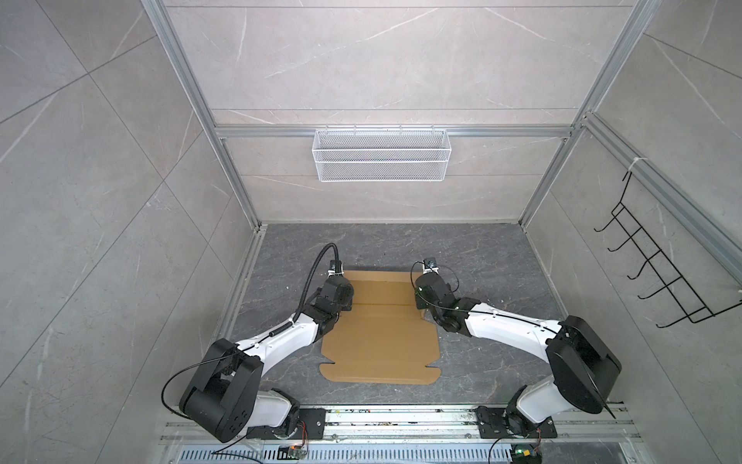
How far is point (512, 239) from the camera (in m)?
1.178
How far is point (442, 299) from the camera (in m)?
0.674
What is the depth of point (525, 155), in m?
1.031
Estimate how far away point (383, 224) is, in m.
1.226
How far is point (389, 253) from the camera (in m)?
1.124
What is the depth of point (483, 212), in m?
1.246
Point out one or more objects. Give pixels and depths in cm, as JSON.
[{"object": "white wire mesh basket", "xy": [336, 154], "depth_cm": 91.9}]
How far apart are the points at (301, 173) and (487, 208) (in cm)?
79.2
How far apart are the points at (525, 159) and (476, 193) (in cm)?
20.9
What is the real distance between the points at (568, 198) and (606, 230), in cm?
21.6
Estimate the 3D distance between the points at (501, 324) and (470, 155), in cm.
69.0
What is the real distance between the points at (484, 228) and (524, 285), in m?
0.302
